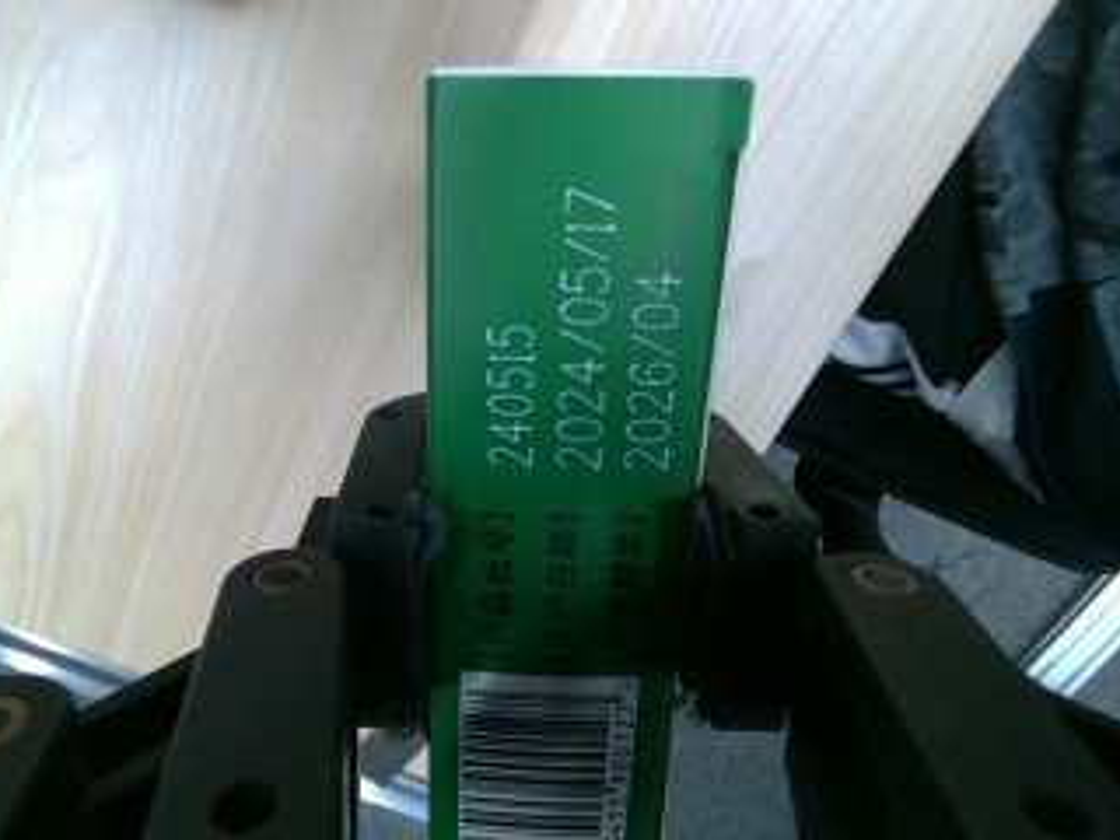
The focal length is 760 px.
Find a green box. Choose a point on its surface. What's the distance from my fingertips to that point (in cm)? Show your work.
Where the fingertips would meet: pixel (536, 470), depth ≈ 11.4 cm
Green box: pixel (582, 159), depth ≈ 6.9 cm
Ahead = object depth − fingertip depth = 6.9 − 11.4 = -4.5 cm
Right of the fingertips ≈ 0.1 cm
Down from the fingertips ≈ -3.1 cm
Straight-line distance = √(ahead² + right² + down²) = √((-4.5)² + 0.1² + (-3.1)²) = 5.5 cm
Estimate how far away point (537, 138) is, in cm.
6.9
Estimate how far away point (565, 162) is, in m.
0.069
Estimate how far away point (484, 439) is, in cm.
7.8
